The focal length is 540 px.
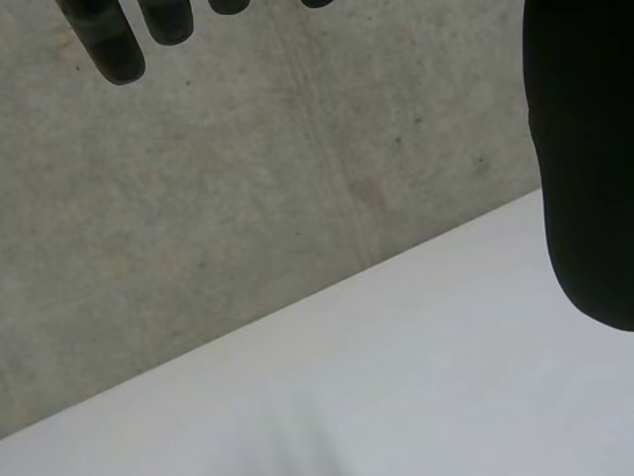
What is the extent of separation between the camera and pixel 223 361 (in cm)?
65.0

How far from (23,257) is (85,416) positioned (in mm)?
201

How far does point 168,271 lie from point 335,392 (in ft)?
0.948

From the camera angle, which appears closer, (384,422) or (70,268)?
(384,422)

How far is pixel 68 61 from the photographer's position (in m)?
0.604

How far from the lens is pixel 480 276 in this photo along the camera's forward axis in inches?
24.59

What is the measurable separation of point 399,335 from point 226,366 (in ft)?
0.687

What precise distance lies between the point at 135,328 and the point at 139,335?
1.1 centimetres

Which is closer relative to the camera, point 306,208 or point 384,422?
point 384,422

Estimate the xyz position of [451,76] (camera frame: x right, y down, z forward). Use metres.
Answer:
(0.188, -0.226, 0.730)

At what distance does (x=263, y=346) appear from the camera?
652mm

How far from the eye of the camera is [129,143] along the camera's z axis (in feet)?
2.100

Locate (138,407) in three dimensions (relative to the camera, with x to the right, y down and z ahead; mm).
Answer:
(-202, 191, 621)

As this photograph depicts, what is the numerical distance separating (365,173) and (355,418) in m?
0.359

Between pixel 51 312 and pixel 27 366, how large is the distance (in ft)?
0.240

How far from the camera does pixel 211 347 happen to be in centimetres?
69.9

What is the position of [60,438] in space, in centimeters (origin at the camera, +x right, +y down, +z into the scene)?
(-28.8, 22.5, 61.9)

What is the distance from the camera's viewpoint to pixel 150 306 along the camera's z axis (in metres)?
0.688

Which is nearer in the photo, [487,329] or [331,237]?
[487,329]

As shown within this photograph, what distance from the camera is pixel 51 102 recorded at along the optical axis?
60.9cm

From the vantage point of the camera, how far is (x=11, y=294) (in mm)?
643
